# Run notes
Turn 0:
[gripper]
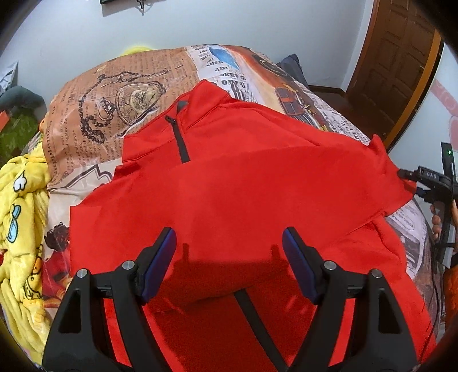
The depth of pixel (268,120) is 25.3 centimeters.
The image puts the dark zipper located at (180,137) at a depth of 25.0 centimeters.
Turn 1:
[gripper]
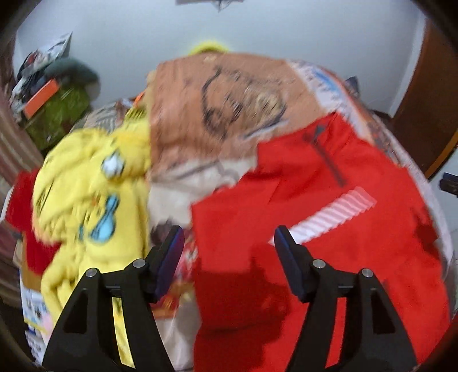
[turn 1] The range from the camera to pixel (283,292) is 18.0 centimeters.
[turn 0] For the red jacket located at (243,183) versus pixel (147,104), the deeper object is pixel (147,104).
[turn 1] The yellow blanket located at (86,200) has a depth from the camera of 20.5 centimeters.
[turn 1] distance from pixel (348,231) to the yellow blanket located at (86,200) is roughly 39.2 centimeters
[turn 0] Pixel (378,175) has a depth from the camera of 20.5 centimeters.
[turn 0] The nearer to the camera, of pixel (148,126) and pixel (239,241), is pixel (239,241).
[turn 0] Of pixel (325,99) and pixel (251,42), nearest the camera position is pixel (251,42).
